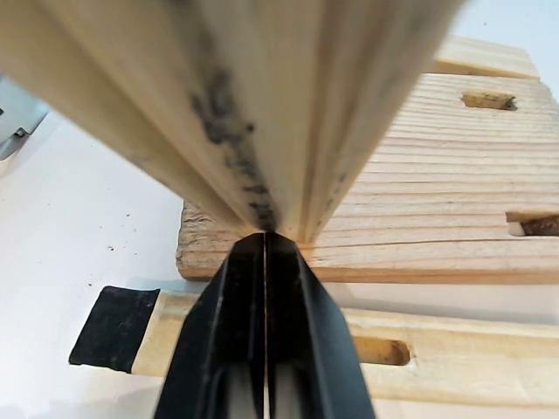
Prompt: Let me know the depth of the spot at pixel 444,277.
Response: 12.1 centimeters

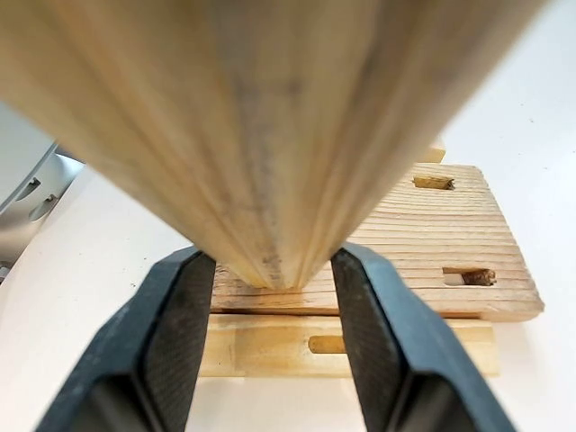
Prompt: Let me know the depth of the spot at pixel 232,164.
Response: 5.3 centimeters

